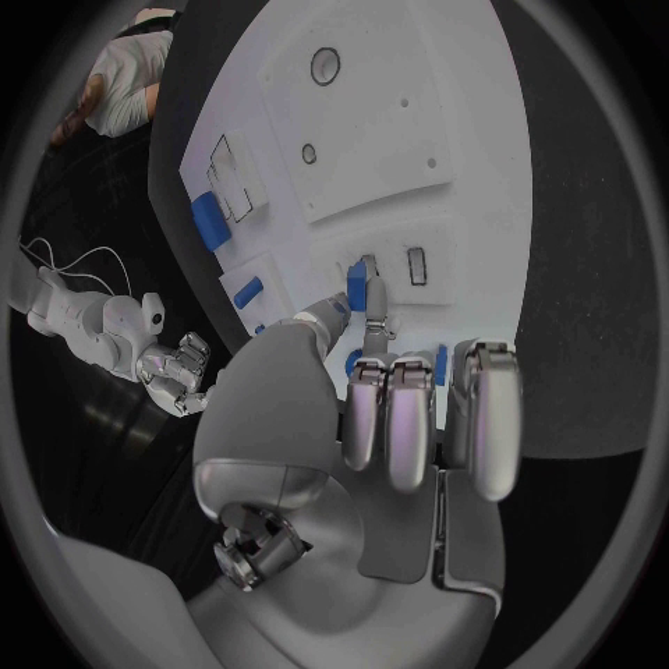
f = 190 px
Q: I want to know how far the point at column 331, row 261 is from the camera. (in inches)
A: 6.0
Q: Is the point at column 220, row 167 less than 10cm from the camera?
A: no
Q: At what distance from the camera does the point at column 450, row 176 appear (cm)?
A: 8.0
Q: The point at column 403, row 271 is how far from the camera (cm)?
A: 12.6
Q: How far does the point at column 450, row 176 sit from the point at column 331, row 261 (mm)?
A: 103
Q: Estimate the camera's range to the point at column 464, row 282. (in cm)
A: 11.3
